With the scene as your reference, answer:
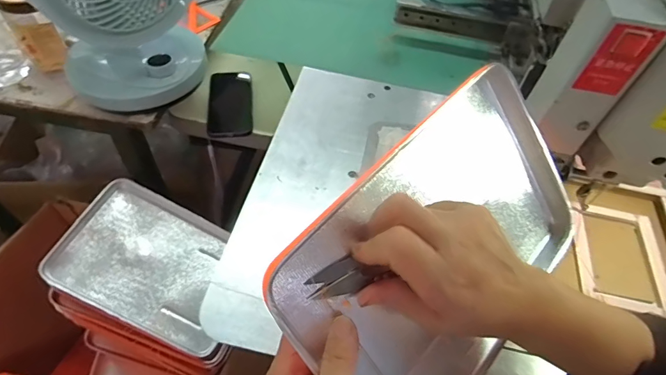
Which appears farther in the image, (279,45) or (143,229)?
(279,45)

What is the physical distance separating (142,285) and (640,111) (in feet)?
2.014

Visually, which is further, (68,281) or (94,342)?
(94,342)

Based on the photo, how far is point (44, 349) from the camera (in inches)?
32.46

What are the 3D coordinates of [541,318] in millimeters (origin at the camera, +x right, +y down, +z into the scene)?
(136, 86, 270)

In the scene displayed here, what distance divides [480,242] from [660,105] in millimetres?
192

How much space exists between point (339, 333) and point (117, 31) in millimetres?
462

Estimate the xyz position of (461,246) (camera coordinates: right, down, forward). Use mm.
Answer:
(76, 35, 244)

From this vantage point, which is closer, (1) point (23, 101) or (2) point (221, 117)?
(1) point (23, 101)

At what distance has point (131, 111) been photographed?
576 mm

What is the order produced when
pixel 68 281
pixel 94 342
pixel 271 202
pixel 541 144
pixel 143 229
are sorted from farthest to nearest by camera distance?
pixel 94 342
pixel 143 229
pixel 68 281
pixel 271 202
pixel 541 144

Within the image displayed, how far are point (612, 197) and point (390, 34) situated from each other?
1.274 feet

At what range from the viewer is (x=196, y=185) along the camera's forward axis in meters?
0.941

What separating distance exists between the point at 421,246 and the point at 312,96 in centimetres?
35.7

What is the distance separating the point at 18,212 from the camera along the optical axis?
92.7 cm

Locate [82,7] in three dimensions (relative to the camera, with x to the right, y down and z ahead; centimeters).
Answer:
(-27.8, -20.0, 45.9)

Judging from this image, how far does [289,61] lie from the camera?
0.708 m

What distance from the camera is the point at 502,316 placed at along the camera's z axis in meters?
0.260

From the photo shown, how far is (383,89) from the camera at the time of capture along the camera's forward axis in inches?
22.99

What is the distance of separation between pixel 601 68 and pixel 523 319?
189 millimetres

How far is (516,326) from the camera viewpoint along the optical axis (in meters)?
0.269

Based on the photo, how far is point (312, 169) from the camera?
48.7 cm

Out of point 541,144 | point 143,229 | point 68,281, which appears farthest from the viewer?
point 143,229
